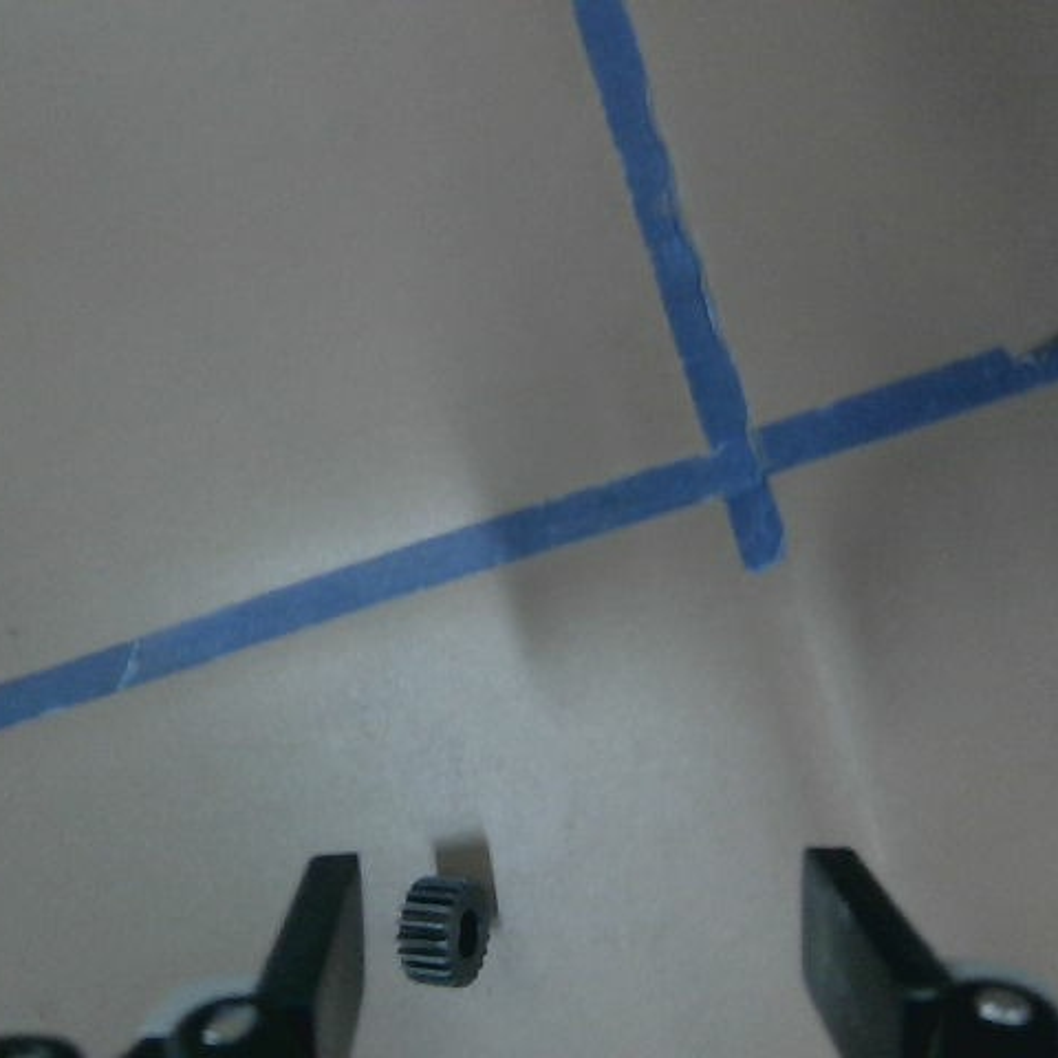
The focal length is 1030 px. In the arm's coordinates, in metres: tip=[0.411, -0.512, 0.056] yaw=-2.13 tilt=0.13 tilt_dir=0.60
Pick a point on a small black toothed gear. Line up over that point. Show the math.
Small black toothed gear: pixel (446, 913)
Going straight down, the gripper lands at: (593, 779)
Error right in the image ≈ -0.030 m
Error up in the image ≈ -0.024 m
Image right, in the arm's axes = (cos(yaw), sin(yaw)) = (cos(-2.13), sin(-2.13)) = (-0.531, -0.848)
Image up, in the arm's axes = (-sin(yaw), cos(yaw)) = (0.848, -0.531)
Move = error right × image right + error up × image up = -0.030 × (-0.531, -0.848) + (-0.024) × (0.848, -0.531) = (-0.004, 0.038) m
Goal = tip + move = (0.411, -0.512) + (-0.004, 0.038) = (0.407, -0.474) m
Length of the move = √((-0.004)² + 0.038²) = 0.038 m
Lined up already (within 0.02 m)? 0.038 ≥ 0.02, so no
